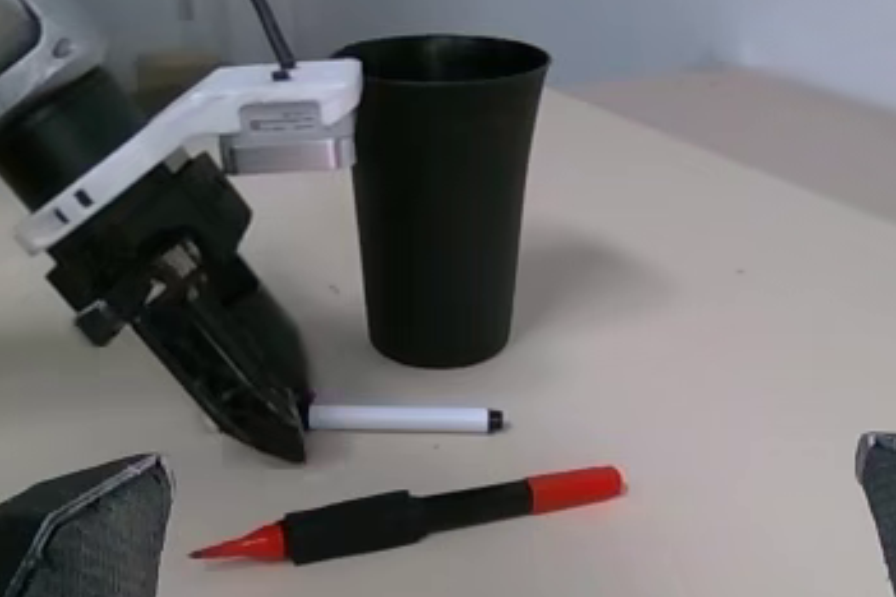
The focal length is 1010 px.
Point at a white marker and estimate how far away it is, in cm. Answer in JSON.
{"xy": [328, 417], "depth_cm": 37.3}
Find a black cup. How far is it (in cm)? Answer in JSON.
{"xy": [453, 230], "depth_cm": 38.2}
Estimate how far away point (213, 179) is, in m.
0.33
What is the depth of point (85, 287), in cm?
31.5
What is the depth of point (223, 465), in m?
0.36
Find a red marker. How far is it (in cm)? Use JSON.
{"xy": [394, 519], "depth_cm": 31.2}
